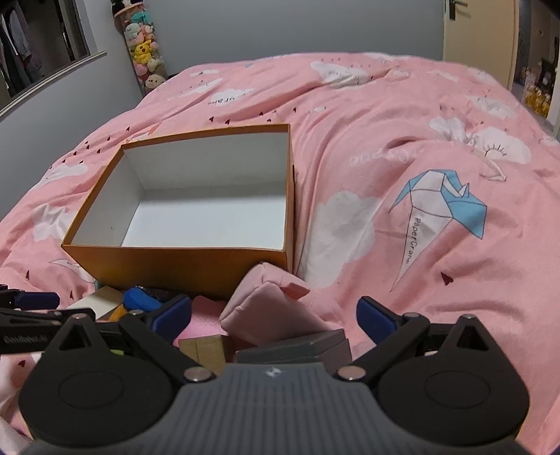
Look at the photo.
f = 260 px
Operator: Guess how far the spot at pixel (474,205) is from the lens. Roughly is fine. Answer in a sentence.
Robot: In this image, the depth of the spot at pixel (474,205) is roughly 195 mm.
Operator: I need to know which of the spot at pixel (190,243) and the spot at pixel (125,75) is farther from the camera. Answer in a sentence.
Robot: Measured from the camera, the farther of the spot at pixel (190,243) and the spot at pixel (125,75) is the spot at pixel (125,75).
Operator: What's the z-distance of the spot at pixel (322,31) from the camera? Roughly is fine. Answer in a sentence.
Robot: The spot at pixel (322,31) lies at roughly 1492 mm from the camera.
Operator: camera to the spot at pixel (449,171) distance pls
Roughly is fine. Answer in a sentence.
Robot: The distance between the lens and the spot at pixel (449,171) is 232 mm.
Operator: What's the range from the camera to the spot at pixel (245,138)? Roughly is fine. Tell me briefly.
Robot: The spot at pixel (245,138) sits 375 mm from the camera.
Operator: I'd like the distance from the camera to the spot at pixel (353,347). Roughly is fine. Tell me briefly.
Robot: The spot at pixel (353,347) sits 231 mm from the camera.
